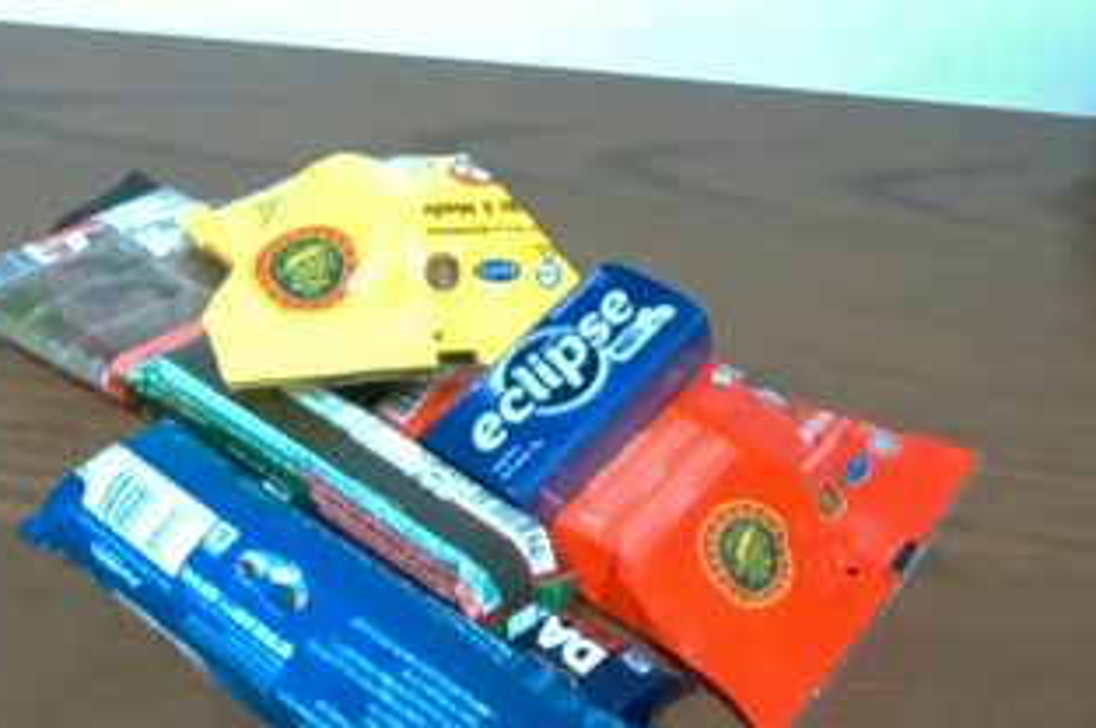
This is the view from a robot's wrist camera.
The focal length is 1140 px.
**Question:** Scanning the photo from left to right, which object comes up first: the long blue packet seen at [376, 712] or the blue gum pack?
**Answer:** the long blue packet

**Question:** If I put my fingers on the right side of the long blue packet seen at [376, 712], from the camera's view, are they between the long blue packet seen at [376, 712] and the blue gum pack?
**Answer:** yes

